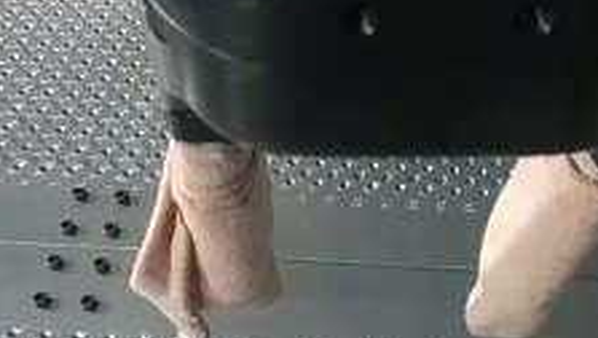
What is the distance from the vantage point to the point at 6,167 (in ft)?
2.051

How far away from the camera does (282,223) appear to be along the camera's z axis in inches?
22.86

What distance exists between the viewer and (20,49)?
0.721m

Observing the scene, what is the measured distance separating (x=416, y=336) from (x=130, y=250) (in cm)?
20.6

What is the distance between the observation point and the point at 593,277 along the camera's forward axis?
0.542m

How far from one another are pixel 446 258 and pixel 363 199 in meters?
0.078

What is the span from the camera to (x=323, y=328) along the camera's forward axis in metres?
0.519

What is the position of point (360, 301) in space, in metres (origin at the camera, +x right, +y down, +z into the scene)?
(0.041, 0.088, 0.533)

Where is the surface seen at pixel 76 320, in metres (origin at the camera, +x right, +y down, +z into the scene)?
(-0.144, 0.098, 0.529)

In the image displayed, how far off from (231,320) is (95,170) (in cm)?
17.4

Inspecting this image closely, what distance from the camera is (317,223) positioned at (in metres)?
0.580

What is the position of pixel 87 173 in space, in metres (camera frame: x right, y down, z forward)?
(-0.158, 0.004, 0.619)

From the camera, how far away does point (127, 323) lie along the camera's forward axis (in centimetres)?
52.7

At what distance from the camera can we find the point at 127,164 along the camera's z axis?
0.624m

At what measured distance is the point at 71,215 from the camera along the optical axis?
1.936ft
